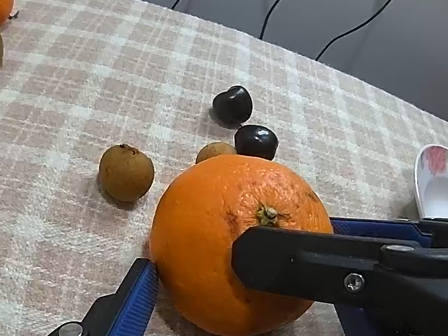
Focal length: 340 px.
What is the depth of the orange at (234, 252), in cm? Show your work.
Physical size ≈ 6.7 cm
Opposite edges: (212, 332), (261, 158)
Apparent size = √((261 - 212)² + (332 - 158)²) = 181 px
Distance = focal length × physical size / apparent size = 340 × 6.7 / 181 = 12.6 cm
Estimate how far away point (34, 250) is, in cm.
12.1
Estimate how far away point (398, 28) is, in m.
0.48
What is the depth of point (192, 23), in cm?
27.5
